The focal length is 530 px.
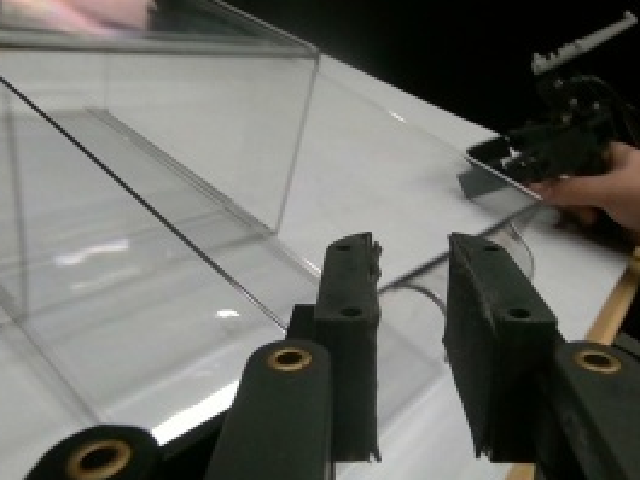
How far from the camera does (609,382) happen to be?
6.2cm

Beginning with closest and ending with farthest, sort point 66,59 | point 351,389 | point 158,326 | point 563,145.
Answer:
point 351,389, point 66,59, point 158,326, point 563,145

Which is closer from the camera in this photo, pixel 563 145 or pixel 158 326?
pixel 158 326

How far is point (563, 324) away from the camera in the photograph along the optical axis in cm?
32.3

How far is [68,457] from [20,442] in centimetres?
15.9

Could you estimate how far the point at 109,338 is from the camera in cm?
23.3

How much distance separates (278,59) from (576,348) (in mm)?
210

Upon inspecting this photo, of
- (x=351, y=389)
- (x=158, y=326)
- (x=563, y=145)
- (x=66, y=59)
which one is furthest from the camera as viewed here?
(x=563, y=145)

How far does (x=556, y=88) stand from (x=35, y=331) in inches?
15.31

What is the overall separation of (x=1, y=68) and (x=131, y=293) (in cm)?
12.1

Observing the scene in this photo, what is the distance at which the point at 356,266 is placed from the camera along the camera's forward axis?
0.309 feet

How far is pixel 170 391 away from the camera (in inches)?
8.51

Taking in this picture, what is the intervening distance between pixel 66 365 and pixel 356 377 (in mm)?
177

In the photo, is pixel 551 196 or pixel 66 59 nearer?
pixel 66 59

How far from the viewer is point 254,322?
263mm

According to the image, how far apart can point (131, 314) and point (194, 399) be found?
0.188ft

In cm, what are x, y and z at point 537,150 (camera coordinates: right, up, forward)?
(17.6, 7.2, 41.3)

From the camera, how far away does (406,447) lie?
0.708ft

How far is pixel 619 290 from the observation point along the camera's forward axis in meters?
0.394

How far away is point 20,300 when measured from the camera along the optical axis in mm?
236

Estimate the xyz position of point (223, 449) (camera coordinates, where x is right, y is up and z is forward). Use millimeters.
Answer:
(-10, -22, 55)

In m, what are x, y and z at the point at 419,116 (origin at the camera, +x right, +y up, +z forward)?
(0.130, 0.160, 0.675)

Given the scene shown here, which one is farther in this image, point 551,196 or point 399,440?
point 551,196
